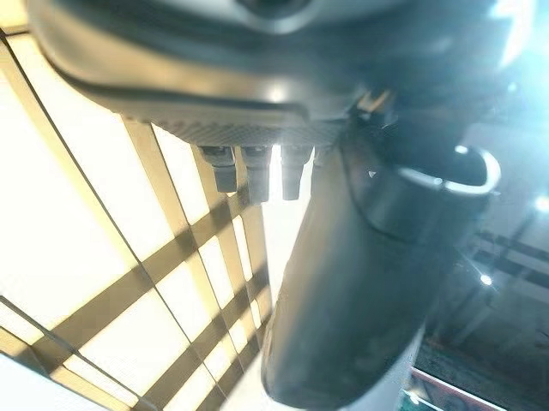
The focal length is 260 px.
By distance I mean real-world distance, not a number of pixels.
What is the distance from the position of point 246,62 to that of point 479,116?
0.044m

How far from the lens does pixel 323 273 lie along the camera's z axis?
0.201 ft

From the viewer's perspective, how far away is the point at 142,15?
41 millimetres

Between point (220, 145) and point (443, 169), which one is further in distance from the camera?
point (220, 145)

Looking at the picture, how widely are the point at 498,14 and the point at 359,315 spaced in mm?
58

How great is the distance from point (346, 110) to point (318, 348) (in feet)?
0.194

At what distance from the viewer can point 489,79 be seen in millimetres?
43

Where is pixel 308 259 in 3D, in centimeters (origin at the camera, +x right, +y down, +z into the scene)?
(0.5, 1.0, 6.4)

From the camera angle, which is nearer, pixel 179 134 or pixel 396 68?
pixel 396 68

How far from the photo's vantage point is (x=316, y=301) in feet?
0.213

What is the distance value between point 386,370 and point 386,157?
0.056 metres

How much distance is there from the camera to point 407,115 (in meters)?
0.053

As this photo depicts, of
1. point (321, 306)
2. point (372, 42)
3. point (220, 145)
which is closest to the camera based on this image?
point (372, 42)

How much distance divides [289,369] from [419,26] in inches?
3.41

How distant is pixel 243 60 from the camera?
0.046m

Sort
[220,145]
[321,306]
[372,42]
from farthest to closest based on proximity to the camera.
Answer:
[220,145] > [321,306] > [372,42]

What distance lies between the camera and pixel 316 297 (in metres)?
0.064

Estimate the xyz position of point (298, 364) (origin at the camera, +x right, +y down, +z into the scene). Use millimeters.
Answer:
(4, 42, 76)

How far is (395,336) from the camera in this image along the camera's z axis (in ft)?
0.206

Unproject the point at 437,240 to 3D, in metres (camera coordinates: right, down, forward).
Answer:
(0.028, 0.004, 0.050)

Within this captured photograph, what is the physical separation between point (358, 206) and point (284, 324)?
43mm

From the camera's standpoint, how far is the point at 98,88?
0.052 meters

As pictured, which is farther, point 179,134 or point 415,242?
point 179,134
